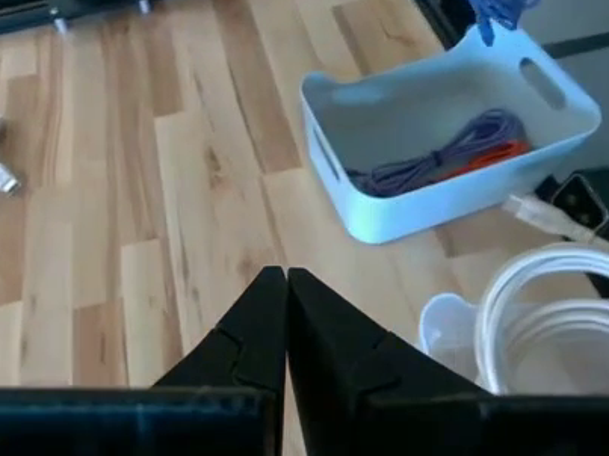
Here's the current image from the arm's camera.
- Straight-line distance, the spot seen at 464,118 to the point at 351,287? A rough figure will do.
- 20 centimeters
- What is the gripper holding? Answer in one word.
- Nothing
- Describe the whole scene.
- A camera looks down past dark gripper fingers at a surface with a wood-plank pattern. Towards the upper right is a pale, open bin with bundled purple and orange cables inside. At the lower right, a coiled white cable or tube sits by a clear container, and parts of other objects show at the edges.
- Compare the depth of the spot seen at 464,118 and the point at 135,264; which is closer to the camera?
- the point at 135,264
- Camera-to-point at 147,352 range? A rough figure will do.
- 37 centimeters
- For this image, determine the depth of the point at 132,334. A rough figure will do.
- 38 centimeters
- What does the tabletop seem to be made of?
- It seems to be made of wood, or something with a wood-like finish.
